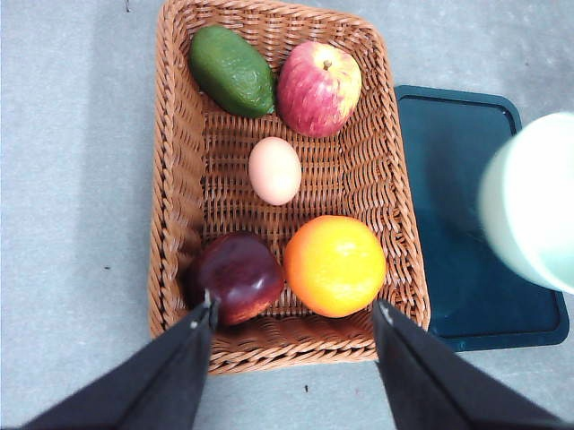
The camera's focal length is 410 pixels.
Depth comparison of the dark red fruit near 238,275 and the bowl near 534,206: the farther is the bowl.
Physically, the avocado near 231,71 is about 8.7 cm in length.
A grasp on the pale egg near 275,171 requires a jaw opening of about 4.3 cm.
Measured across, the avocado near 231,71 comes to 5.5 cm.
